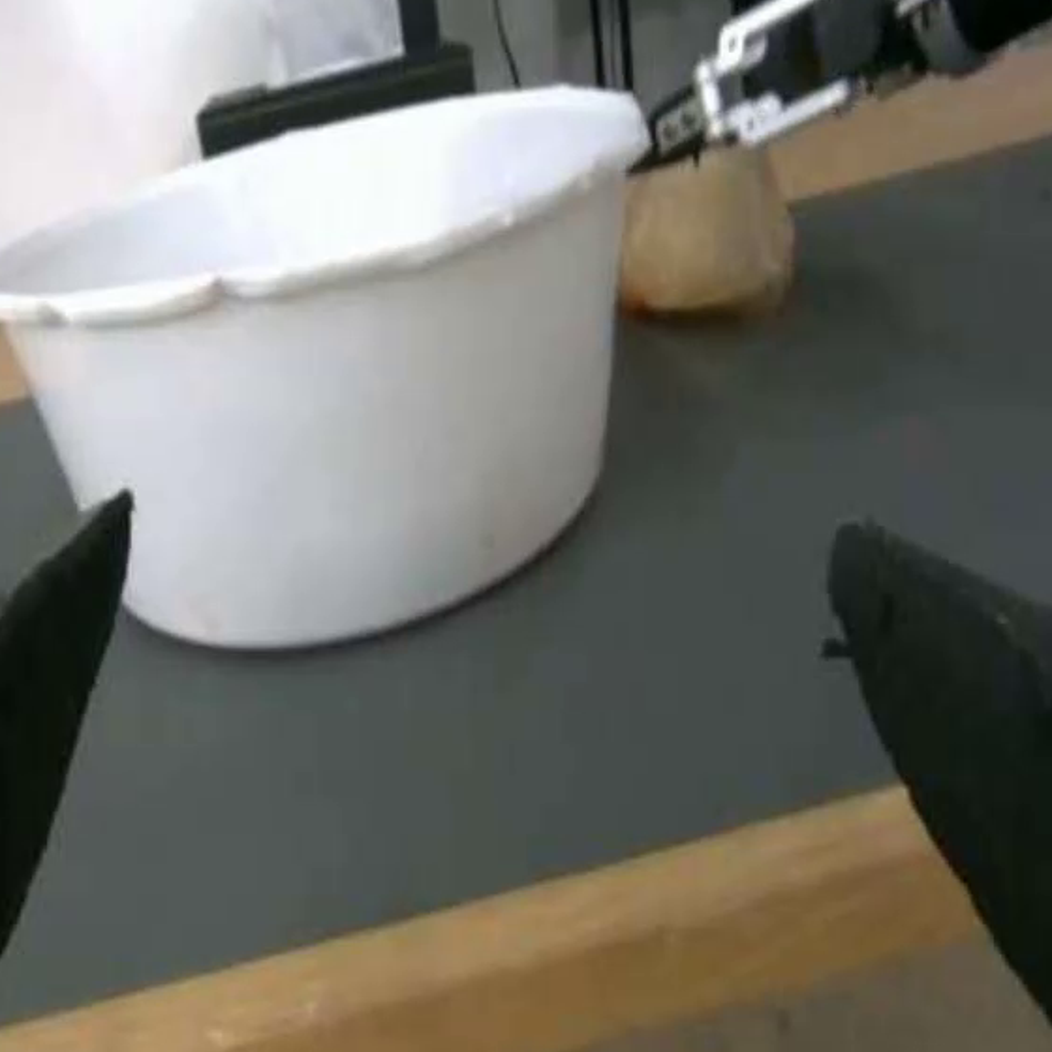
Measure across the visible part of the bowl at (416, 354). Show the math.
Physical span ≈ 17.4 cm
Edges: (62, 473), (616, 288)
Span in the image = sqrt((616 - 62)^2 + (473 - 288)^2) = 584 px
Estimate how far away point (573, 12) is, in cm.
281.0
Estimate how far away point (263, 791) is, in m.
0.23
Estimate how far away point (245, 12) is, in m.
0.74
